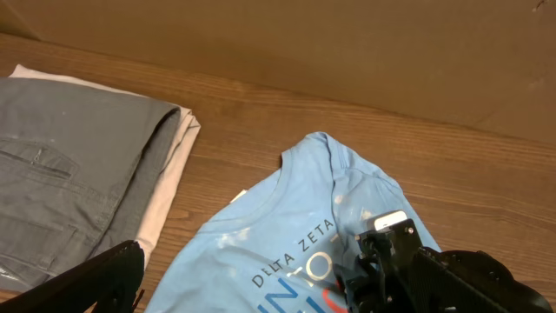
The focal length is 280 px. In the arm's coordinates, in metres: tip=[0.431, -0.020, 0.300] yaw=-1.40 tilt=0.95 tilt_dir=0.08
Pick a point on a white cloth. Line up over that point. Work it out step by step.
White cloth: pixel (170, 182)
Where the gripper would land: (247, 293)
Error right in the picture ≈ -0.120 m
Error up in the picture ≈ 0.142 m
Picture right, in the arm's axes = (cos(yaw), sin(yaw)) = (cos(-1.40), sin(-1.40)) = (0.170, -0.985)
Picture up, in the arm's axes = (-sin(yaw), cos(yaw)) = (0.985, 0.170)
Move = error right × picture right + error up × picture up = -0.120 × (0.170, -0.985) + 0.142 × (0.985, 0.170) = (0.119, 0.142) m
Goal = tip + move = (0.431, -0.020) + (0.119, 0.142) = (0.550, 0.122) m
Distance to move = √(0.119² + 0.142²) = 0.185 m
Lined up already (within 0.02 m)? 0.185 ≥ 0.02, so no
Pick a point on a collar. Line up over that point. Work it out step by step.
Collar: pixel (283, 178)
Where the gripper would land: (247, 293)
Error right in the picture ≈ 0.045 m
Error up in the picture ≈ 0.163 m
Picture right, in the arm's axes = (cos(yaw), sin(yaw)) = (cos(-1.40), sin(-1.40)) = (0.170, -0.985)
Picture up, in the arm's axes = (-sin(yaw), cos(yaw)) = (0.985, 0.170)
Move = error right × picture right + error up × picture up = 0.045 × (0.170, -0.985) + 0.163 × (0.985, 0.170) = (0.168, -0.017) m
Goal = tip + move = (0.431, -0.020) + (0.168, -0.017) = (0.599, -0.037) m
Distance to move = √(0.168² + (-0.017)²) = 0.169 m
Lined up already (within 0.02 m)? 0.169 ≥ 0.02, so no
